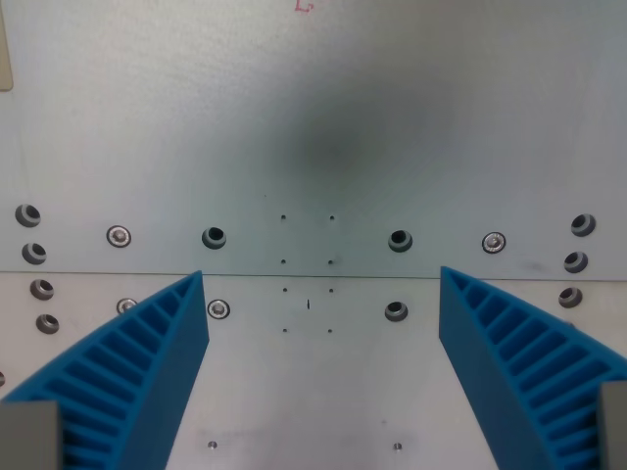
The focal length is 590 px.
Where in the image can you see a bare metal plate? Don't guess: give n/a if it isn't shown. column 313, row 117
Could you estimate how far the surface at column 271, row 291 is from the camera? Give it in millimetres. 470 mm
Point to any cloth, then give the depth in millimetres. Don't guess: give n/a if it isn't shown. n/a
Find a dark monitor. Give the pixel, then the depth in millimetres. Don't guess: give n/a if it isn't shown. n/a
